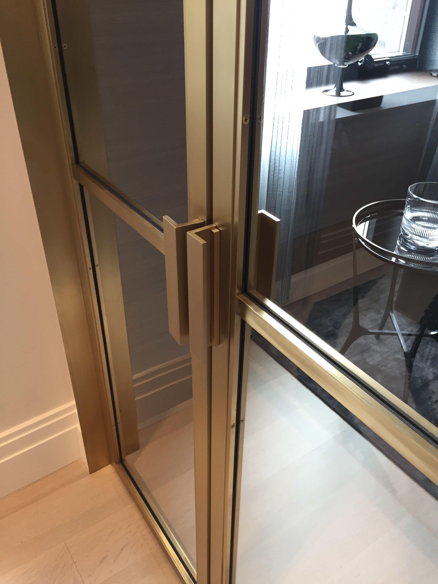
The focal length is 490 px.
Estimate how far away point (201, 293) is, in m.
0.658
